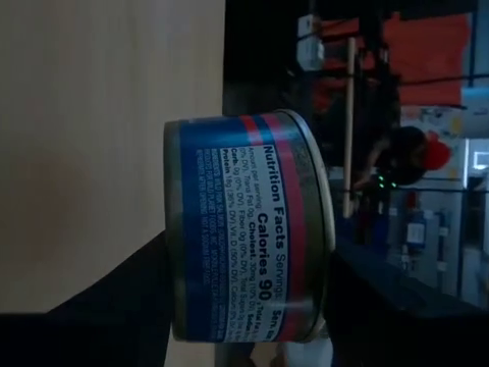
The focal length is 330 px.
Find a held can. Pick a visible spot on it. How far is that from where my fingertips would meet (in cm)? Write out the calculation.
Where the fingertips would meet: at (241, 243), depth ~ 10.9 cm
Held can: at (248, 224), depth ~ 8.8 cm
Ahead = object depth - fingertip depth = 8.8 - 10.9 = -2.1 cm
Right of the fingertips ~ 0.0 cm
Down from the fingertips ~ -0.8 cm
Total distance = sqrt(ahead**2 + right**2 + down**2) = sqrt((-2.1)**2 + 0.0**2 + (-0.8)**2) = 2.2 cm
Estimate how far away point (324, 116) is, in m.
2.48
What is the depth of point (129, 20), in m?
0.18
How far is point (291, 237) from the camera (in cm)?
8.8
